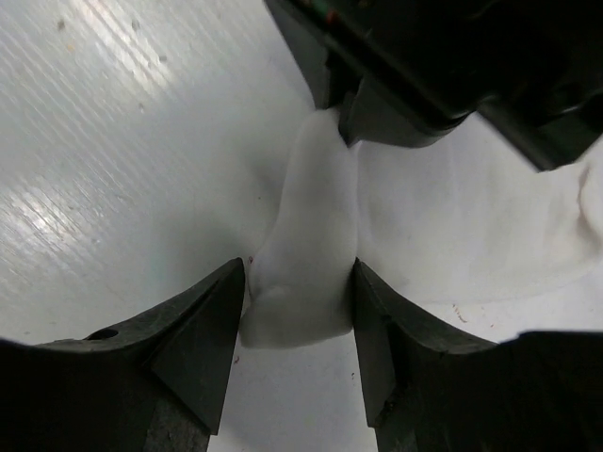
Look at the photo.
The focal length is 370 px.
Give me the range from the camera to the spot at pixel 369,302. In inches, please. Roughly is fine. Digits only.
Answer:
4
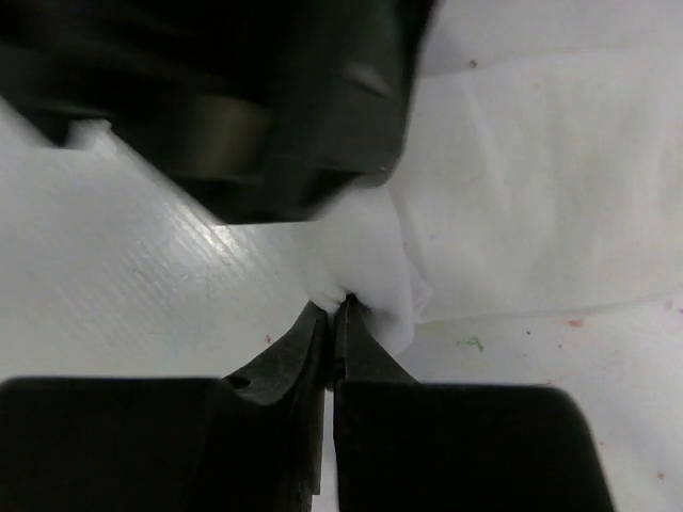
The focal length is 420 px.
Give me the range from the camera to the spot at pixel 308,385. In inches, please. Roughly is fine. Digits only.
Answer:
3
